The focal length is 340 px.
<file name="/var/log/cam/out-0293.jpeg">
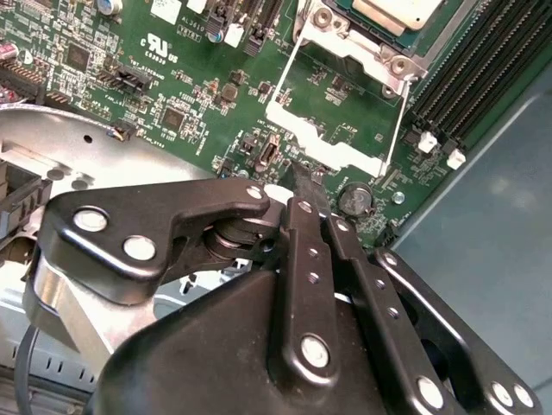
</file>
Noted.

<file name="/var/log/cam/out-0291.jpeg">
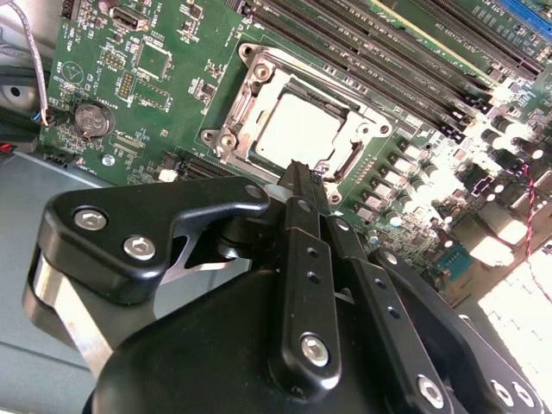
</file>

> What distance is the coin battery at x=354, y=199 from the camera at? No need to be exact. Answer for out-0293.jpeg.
~22 cm
